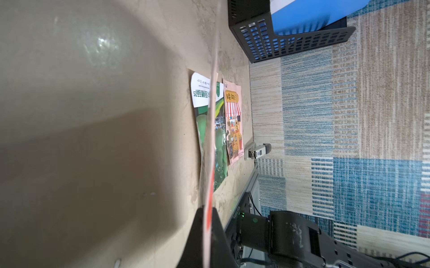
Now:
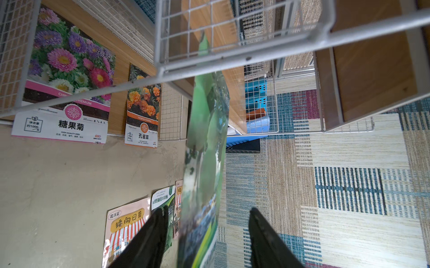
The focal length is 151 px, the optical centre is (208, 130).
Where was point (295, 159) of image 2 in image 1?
[424, 35]
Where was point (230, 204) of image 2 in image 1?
[289, 129]
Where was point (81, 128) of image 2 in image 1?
out of view
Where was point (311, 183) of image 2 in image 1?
out of view
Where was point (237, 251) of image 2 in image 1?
[301, 186]
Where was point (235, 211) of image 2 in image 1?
[298, 138]
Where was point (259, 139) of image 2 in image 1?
[344, 19]
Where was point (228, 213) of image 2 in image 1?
[287, 142]
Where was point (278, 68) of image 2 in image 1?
out of view
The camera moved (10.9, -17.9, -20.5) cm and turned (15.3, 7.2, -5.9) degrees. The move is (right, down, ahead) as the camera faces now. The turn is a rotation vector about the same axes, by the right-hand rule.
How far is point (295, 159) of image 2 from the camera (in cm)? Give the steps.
Match in image 1: (424, 35)
Lens distortion: small, but non-square pixels can throw off triangulation
Depth by eye ≈ 69.2 cm
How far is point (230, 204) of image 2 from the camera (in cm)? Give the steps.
Match in image 1: (289, 129)
Lens distortion: small, but non-square pixels can throw off triangulation
Depth by eye ≈ 77.0 cm
